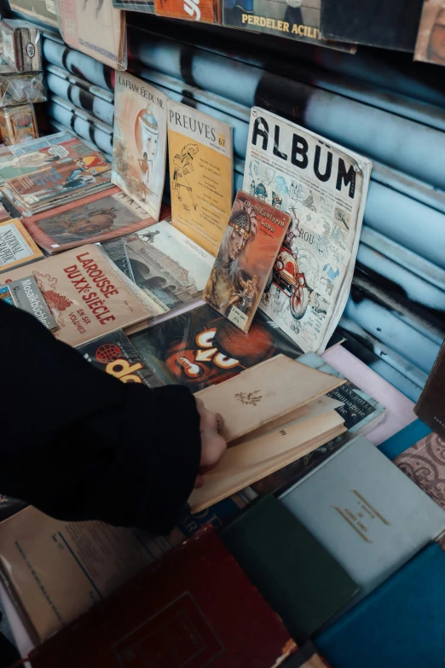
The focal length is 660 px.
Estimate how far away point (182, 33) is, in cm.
98.9
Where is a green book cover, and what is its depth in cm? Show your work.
Location: (288, 566)
Endpoints: (244, 513), (329, 617)
Apparent size = √((329 - 244)² + (617 - 513)²) = 134 px
Real size ≈ 13.4 cm
Distance = focal length × real size / apparent size = 660 × 13.4 / 134 = 66.0 cm
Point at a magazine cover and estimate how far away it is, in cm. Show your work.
Location: (312, 226)
Endpoints: (295, 124), (320, 352)
Apparent size = √((320 - 295)² + (352 - 124)²) = 229 px
Real size ≈ 29.4 cm
Distance = focal length × real size / apparent size = 660 × 29.4 / 229 = 84.7 cm
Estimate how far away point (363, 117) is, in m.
0.747
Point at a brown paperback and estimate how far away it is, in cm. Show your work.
Location: (267, 423)
Endpoints: (188, 502), (321, 372)
Apparent size = √((321 - 188)² + (502 - 372)²) = 186 px
Real size ≈ 21.0 cm
Distance = focal length × real size / apparent size = 660 × 21.0 / 186 = 74.5 cm
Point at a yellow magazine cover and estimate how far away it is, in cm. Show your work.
Location: (200, 175)
Endpoints: (192, 108), (209, 252)
Apparent size = √((209 - 192)² + (252 - 108)²) = 145 px
Real size ≈ 22.5 cm
Distance = focal length × real size / apparent size = 660 × 22.5 / 145 = 102.4 cm
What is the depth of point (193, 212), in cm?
107.9
